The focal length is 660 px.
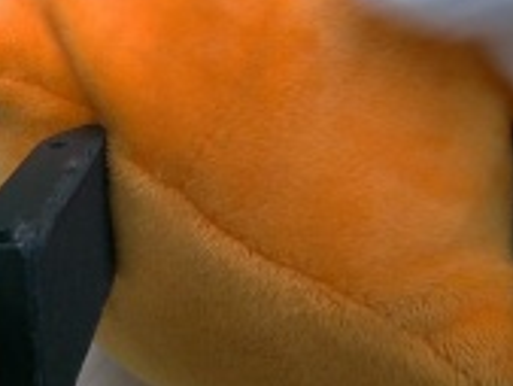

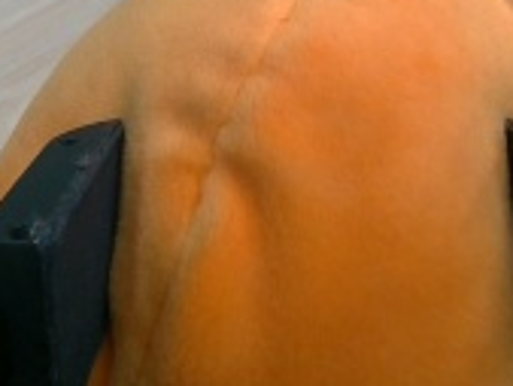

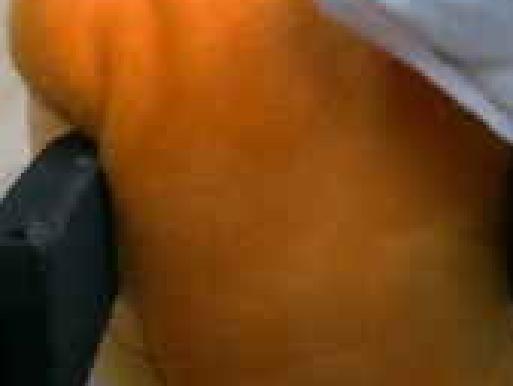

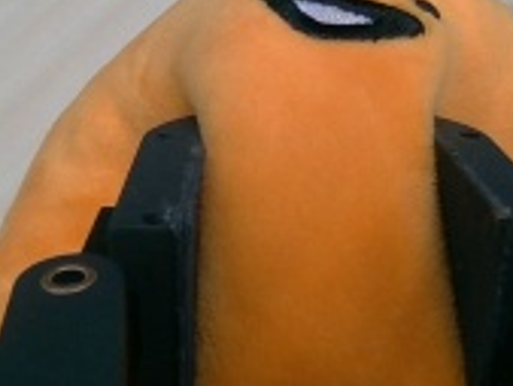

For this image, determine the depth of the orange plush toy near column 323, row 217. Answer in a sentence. The camera sees the orange plush toy near column 323, row 217 at a depth of 3.4 inches.
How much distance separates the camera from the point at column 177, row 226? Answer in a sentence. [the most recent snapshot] Looking through the camera, the point at column 177, row 226 is about 2.9 inches away.
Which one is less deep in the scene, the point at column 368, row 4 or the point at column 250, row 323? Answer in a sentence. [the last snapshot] The point at column 368, row 4 and the point at column 250, row 323 differ in depth, and the closer of them is the point at column 250, row 323.
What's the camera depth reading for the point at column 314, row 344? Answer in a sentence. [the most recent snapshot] The range from the camera to the point at column 314, row 344 is 3.4 inches.
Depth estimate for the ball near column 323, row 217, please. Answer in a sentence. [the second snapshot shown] Looking through the camera, the ball near column 323, row 217 is about 3.3 inches away.
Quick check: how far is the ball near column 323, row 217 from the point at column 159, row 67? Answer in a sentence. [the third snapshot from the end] In the real scene, the ball near column 323, row 217 and the point at column 159, row 67 are separated by 1.3 inches, point to point.
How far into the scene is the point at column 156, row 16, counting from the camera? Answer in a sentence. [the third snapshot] The point at column 156, row 16 has a depth from the camera of 3.1 inches.
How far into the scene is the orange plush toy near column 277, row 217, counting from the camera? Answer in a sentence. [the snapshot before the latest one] The estimated depth of the orange plush toy near column 277, row 217 from the camera is 3.2 inches.
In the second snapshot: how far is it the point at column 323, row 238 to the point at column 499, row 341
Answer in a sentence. The actual distance between the point at column 323, row 238 and the point at column 499, row 341 is close to 1.0 inches.
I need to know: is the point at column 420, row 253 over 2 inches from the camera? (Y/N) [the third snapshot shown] Y
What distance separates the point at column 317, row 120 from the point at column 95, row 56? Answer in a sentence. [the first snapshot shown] The 3D distance between the point at column 317, row 120 and the point at column 95, row 56 comes to 1.2 inches.
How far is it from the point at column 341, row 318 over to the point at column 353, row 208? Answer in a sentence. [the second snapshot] From the point at column 341, row 318 to the point at column 353, row 208 it is 0.5 inches.
